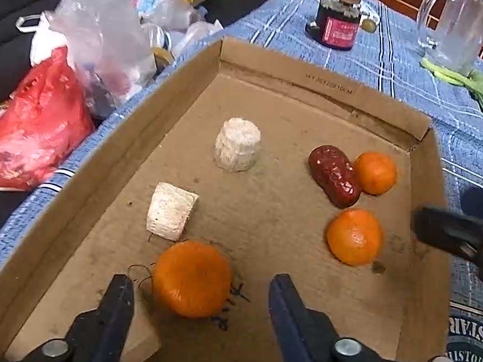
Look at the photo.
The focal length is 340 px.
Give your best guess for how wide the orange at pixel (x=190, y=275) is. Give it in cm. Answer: 3.5 centimetres
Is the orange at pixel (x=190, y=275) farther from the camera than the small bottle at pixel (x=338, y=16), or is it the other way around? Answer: The small bottle
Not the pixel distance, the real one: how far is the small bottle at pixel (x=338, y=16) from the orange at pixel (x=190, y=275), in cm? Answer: 36.6 centimetres
